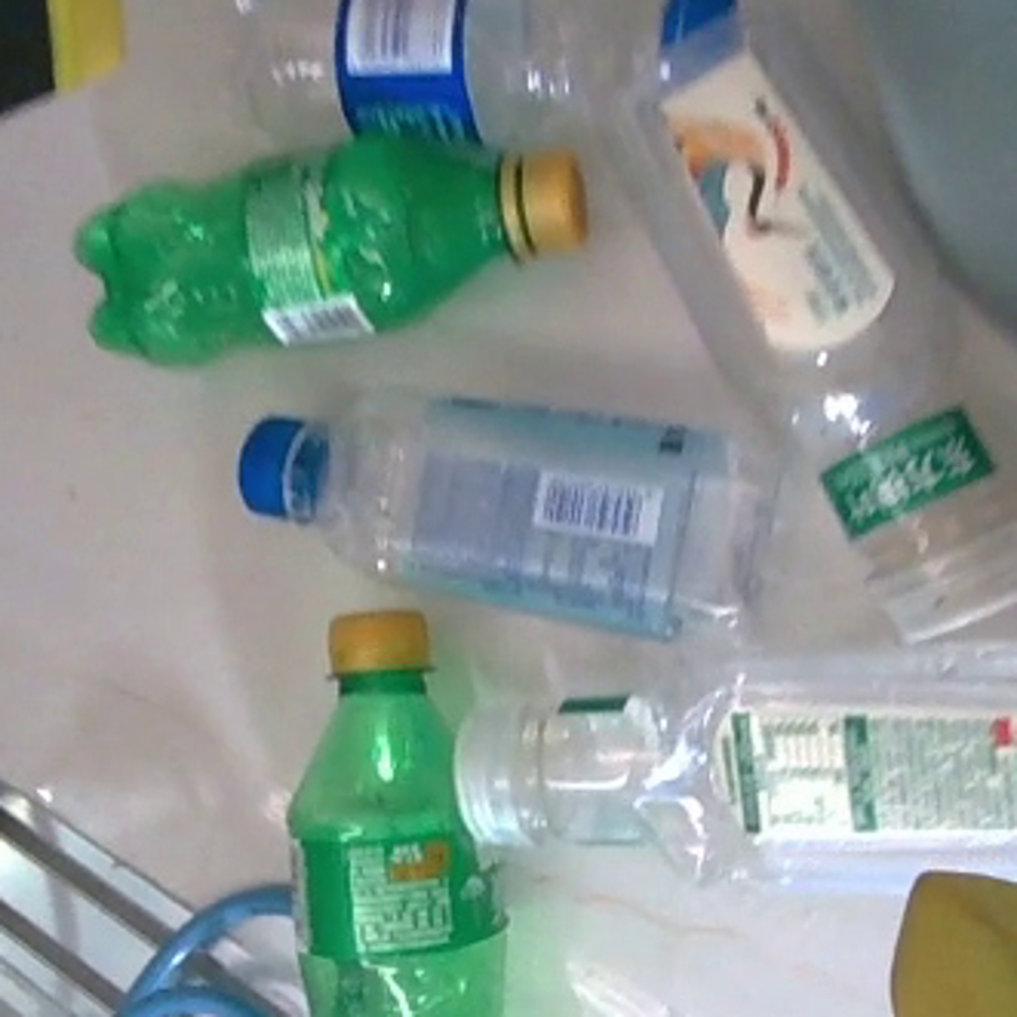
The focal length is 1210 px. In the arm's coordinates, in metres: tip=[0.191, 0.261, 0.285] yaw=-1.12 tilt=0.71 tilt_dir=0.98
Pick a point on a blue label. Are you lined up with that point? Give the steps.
Blue label: pixel (400, 23)
Where the gripper would land if lowered straight down: (747, 750)
Gap right in the image ≈ -0.091 m
Gap up in the image ≈ 0.203 m
Image right, in the arm's axes = (cos(yaw), sin(yaw)) = (cos(-1.12), sin(-1.12)) = (0.436, -0.900)
Image up, in the arm's axes = (-sin(yaw), cos(yaw)) = (0.900, 0.436)
Move = gap right × image right + gap up × image up = -0.091 × (0.436, -0.900) + 0.203 × (0.900, 0.436) = (0.143, 0.170) m
New position = tip + move = (0.191, 0.261) + (0.143, 0.170) = (0.334, 0.431) m
Length of the move = √(0.143² + 0.170²) = 0.222 m
Lined up (within 0.02 m)? 0.222 ≥ 0.02, so no
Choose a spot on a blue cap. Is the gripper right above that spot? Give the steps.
Blue cap: pixel (271, 450)
Where the gripper would land if lowered straight down: (747, 750)
Gap right in the image ≈ -0.140 m
Gap up in the image ≈ 0.083 m
Image right, in the arm's axes = (cos(yaw), sin(yaw)) = (cos(-1.12), sin(-1.12)) = (0.436, -0.900)
Image up, in the arm's axes = (-sin(yaw), cos(yaw)) = (0.900, 0.436)
Move = gap right × image right + gap up × image up = -0.140 × (0.436, -0.900) + 0.083 × (0.900, 0.436) = (0.014, 0.162) m
New position = tip + move = (0.191, 0.261) + (0.014, 0.162) = (0.205, 0.423) m
Length of the move = √(0.014² + 0.162²) = 0.163 m
Lined up (within 0.02 m)? 0.163 ≥ 0.02, so no
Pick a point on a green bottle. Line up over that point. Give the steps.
Green bottle: pixel (324, 244)
Where the gripper would land if lowered straight down: (747, 750)
Gap right in the image ≈ -0.115 m
Gap up in the image ≈ 0.139 m
Image right, in the arm's axes = (cos(yaw), sin(yaw)) = (cos(-1.12), sin(-1.12)) = (0.436, -0.900)
Image up, in the arm's axes = (-sin(yaw), cos(yaw)) = (0.900, 0.436)
Move = gap right × image right + gap up × image up = -0.115 × (0.436, -0.900) + 0.139 × (0.900, 0.436) = (0.075, 0.164) m
New position = tip + move = (0.191, 0.261) + (0.075, 0.164) = (0.266, 0.425) m
Length of the move = √(0.075² + 0.164²) = 0.180 m
Lined up before moving (within 0.02 m)? 0.180 ≥ 0.02, so no
